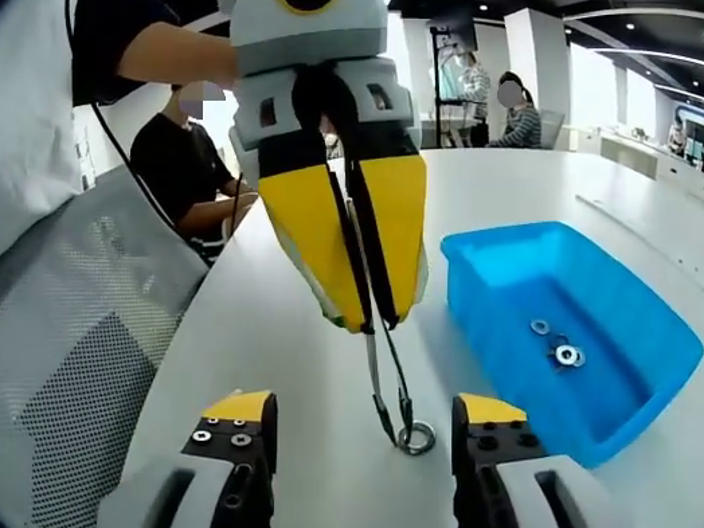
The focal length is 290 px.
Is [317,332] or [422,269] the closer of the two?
[422,269]

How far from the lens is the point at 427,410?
5.29 inches

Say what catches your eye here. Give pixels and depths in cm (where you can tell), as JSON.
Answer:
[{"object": "small washer", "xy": [415, 440], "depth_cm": 12.0}, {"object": "blue container", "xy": [634, 345]}]

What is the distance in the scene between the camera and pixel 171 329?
0.240 meters

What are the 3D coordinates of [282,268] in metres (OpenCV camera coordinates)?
(-0.071, 0.004, 0.286)

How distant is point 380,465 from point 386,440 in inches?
0.59

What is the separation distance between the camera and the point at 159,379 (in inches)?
6.65

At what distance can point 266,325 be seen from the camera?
21.3cm

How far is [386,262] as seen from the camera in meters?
0.070

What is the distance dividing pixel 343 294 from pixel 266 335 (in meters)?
0.158

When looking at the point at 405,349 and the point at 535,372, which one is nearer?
the point at 535,372

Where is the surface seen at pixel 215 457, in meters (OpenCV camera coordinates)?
(-0.039, 0.053, 0.058)

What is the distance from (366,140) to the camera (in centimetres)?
8.7

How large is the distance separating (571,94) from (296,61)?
480.2 cm

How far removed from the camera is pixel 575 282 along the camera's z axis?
0.575 ft

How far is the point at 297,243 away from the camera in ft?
0.232

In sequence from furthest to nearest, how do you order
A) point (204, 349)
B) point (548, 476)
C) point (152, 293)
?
point (152, 293) → point (204, 349) → point (548, 476)
